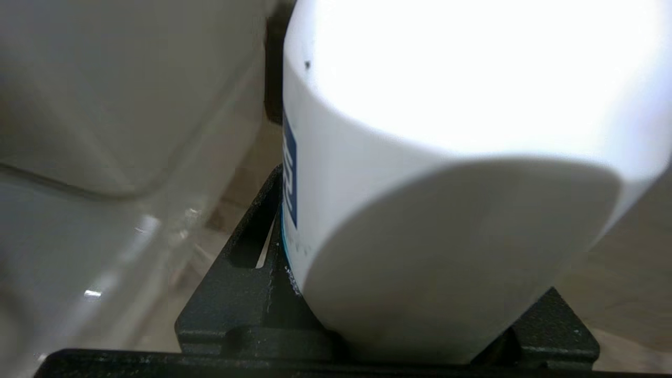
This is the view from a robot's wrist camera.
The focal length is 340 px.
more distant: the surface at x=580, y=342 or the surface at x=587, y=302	The surface at x=587, y=302.
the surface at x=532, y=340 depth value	7 cm.
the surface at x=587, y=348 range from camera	7 cm.
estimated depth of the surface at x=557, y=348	7 cm.
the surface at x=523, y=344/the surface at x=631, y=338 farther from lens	The surface at x=631, y=338.
